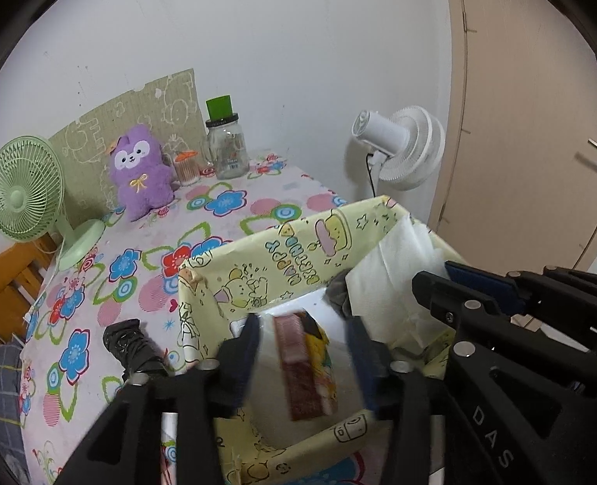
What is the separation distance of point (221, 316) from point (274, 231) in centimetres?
8.9

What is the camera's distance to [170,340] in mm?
223

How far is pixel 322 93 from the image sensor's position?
62.1 centimetres

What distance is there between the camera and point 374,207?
212mm

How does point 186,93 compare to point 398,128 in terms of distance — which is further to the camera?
point 398,128

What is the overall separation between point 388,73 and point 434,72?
304 mm

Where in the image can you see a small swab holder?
(187, 167)

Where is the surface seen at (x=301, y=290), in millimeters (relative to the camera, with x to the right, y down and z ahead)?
(3, 46, 228)

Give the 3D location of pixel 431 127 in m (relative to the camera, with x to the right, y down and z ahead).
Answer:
(0.362, -0.324, 0.532)

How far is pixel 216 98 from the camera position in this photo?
41.3 cm

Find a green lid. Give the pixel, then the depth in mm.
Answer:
(219, 107), 415 mm

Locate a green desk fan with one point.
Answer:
(27,192)

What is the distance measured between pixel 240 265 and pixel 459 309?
0.514ft

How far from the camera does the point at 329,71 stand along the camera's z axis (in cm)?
58.3

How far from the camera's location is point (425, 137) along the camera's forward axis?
548mm

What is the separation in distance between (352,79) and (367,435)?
836 mm

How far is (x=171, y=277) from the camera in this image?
0.969ft

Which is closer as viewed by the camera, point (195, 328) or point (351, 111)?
point (195, 328)

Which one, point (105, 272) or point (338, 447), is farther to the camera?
point (105, 272)

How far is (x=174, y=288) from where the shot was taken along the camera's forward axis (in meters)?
0.280

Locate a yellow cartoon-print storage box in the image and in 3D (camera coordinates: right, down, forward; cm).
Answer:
(284, 243), at (-1.1, 0.1, 19.3)

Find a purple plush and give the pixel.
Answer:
(142, 169)
